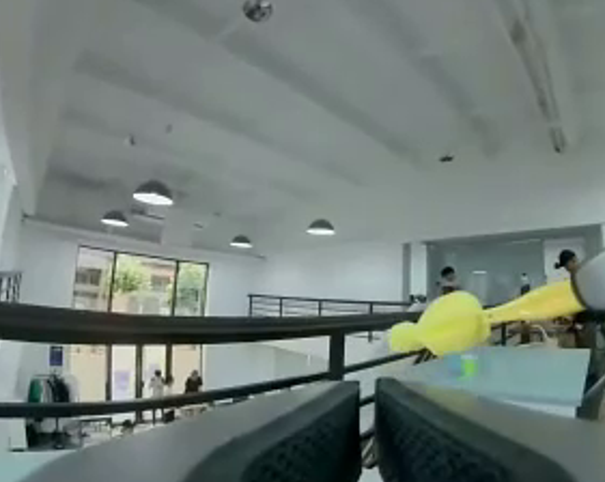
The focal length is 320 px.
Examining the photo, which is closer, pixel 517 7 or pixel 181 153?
pixel 517 7

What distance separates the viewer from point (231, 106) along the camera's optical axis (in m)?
4.32

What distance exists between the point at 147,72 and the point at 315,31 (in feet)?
6.99

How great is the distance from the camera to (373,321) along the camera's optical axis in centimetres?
147.4

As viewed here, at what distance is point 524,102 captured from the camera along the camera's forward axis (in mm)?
3319

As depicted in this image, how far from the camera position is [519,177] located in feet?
14.62

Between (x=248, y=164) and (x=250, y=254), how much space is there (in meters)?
2.09

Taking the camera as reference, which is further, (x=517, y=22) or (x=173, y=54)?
(x=173, y=54)

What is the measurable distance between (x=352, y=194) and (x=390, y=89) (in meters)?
2.94

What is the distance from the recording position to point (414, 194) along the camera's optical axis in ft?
18.56

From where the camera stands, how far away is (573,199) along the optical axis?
3.85 m

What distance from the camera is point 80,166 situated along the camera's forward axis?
5843mm

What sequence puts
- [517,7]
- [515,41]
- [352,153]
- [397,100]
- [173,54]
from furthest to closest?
[352,153], [397,100], [173,54], [515,41], [517,7]

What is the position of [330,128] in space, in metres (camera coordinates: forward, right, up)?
(4.731, 0.390, 1.717)

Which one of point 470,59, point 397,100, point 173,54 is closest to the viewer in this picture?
point 470,59

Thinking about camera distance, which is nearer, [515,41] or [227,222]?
[515,41]

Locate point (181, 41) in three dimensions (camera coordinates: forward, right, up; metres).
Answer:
(3.171, -1.381, 2.123)

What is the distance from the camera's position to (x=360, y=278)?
19.693ft

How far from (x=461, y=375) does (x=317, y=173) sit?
523.3cm

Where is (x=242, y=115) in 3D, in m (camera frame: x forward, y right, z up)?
(4.519, -0.902, 1.794)

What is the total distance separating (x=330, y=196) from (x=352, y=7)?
14.474 feet

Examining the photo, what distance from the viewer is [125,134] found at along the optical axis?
4.92 metres

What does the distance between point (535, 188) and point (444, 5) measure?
3.45m
